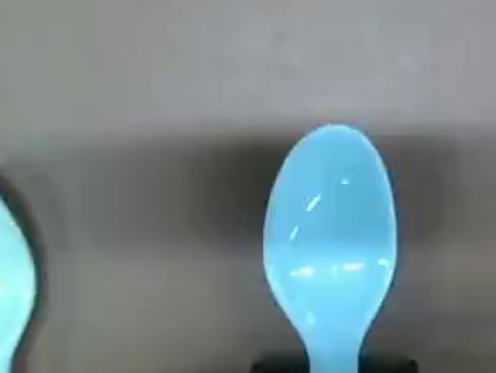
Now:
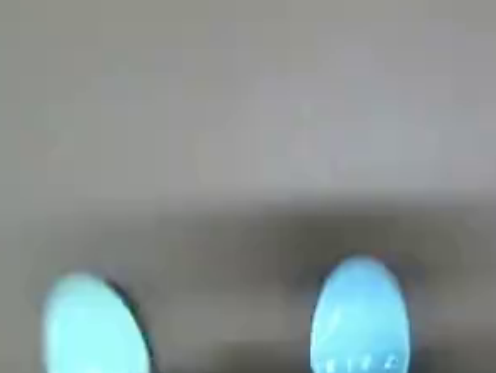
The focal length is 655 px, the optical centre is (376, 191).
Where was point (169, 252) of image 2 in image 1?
[58, 125]
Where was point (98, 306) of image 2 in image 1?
out of view
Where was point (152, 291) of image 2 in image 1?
[37, 177]
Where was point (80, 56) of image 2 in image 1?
out of view
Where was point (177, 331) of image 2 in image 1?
[73, 231]
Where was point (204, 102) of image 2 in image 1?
out of view
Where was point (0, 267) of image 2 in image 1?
out of view
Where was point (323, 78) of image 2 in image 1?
out of view
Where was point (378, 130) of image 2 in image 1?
out of view
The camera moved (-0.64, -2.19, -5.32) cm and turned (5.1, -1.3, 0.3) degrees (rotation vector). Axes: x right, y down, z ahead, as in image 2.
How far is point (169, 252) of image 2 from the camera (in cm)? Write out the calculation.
Match in image 1: (58, 125)
Lens distortion: small
With the camera's turn undone = (58, 125) rotated by (-5.1, 1.3, -0.3) degrees = (77, 186)
Parallax in x = 77 − 169 = -92 px
Pixels from centre = 77 − 376 = -299 px
Depth = (focal length × move right − pixels from centre × move ahead) ÷ parallax = (655 × (-0.64) − (-299) × (-5.32)) ÷ (-92) = (-419.2 − 1590.68) ÷ (-92) = -2009.88 ÷ (-92) = 21.8 cm
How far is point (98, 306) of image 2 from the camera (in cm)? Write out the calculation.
Match in image 1: out of view, so can't triangulate
Estimated depth ≈ 21.3 cm
